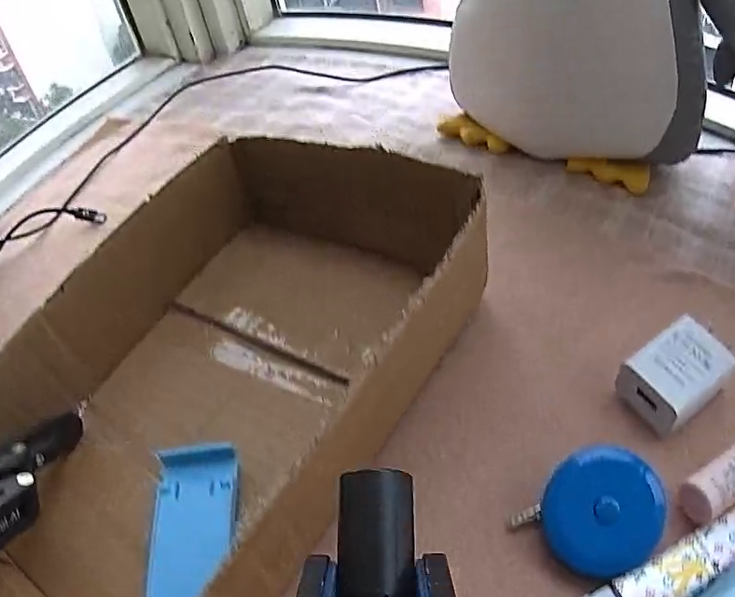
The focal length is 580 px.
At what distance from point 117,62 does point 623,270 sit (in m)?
0.572

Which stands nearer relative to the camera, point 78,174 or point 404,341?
point 404,341

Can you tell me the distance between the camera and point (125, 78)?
1.895 ft

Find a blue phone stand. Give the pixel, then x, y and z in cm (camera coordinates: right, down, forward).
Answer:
(190, 531), at (-7.2, 9.1, 21.1)

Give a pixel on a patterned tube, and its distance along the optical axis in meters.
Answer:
(671, 577), 0.172 meters

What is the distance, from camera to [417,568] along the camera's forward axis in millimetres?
109

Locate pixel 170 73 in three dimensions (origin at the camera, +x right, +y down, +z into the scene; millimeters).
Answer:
(-220, -267, 600)

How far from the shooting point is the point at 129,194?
16.90 inches

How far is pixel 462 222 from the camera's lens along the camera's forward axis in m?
0.271

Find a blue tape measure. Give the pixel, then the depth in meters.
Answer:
(603, 510), 0.189 meters

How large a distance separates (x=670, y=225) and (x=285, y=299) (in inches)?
9.13

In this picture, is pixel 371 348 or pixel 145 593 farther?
pixel 371 348

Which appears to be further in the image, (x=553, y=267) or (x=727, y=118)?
(x=727, y=118)

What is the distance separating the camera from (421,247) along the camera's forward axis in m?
0.297

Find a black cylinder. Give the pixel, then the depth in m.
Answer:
(374, 596), 0.105 m

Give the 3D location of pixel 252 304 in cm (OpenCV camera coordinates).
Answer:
(-6.2, 0.2, 30.6)

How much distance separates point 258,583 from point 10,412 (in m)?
0.164

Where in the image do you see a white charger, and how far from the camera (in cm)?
[675,375], 21.8 cm

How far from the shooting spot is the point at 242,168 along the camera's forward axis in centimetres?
33.2

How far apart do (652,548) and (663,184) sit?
257mm

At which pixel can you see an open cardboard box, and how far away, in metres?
(447, 298), 0.231 metres

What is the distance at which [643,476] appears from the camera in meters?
0.192

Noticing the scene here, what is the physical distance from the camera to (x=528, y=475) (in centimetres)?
22.1
